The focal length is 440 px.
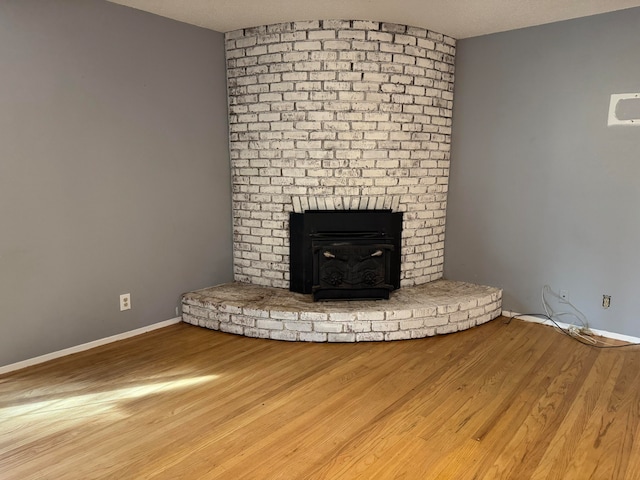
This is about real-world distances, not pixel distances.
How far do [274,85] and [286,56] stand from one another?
0.80ft

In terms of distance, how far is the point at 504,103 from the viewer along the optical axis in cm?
376

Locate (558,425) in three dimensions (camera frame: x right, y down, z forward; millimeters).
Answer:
(1182, 920, 2205)

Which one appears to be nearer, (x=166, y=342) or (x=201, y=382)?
(x=201, y=382)

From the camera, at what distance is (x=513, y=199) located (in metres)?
3.79

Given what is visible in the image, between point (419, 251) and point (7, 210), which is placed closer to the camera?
point (7, 210)

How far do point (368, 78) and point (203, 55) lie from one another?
137 centimetres

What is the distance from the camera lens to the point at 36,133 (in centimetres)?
273

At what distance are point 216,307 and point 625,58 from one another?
3529mm

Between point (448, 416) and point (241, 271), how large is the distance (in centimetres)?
237

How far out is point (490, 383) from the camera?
8.68 ft

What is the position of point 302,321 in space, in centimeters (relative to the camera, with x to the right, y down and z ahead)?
(-13, 60, 328)

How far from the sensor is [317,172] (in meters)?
3.69

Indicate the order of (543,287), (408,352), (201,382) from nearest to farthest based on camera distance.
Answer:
(201,382), (408,352), (543,287)

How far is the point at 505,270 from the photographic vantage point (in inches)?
153

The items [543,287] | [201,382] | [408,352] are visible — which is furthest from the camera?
[543,287]

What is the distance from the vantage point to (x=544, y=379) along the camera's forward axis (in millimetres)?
2701

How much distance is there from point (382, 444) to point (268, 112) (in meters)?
2.72

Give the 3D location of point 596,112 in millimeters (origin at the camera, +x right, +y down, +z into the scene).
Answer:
(2074, -956, 3336)

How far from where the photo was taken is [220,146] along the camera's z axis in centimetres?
389

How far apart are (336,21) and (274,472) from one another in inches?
123

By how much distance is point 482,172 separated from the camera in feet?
12.9
